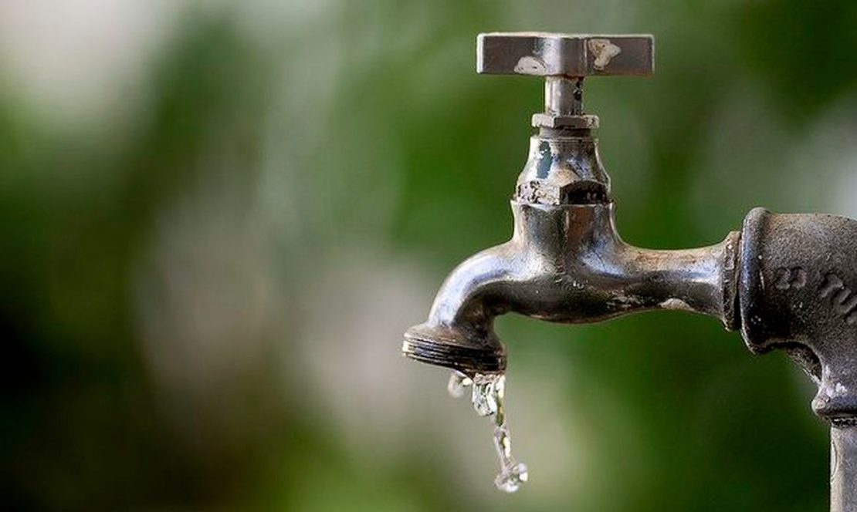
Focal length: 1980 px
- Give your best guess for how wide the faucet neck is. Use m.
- About 0.023 m across.
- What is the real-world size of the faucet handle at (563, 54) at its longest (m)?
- 0.047 m or so.
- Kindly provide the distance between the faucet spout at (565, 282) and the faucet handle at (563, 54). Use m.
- Roughly 0.063 m in a straight line.
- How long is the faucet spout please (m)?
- Somewhere around 0.093 m.
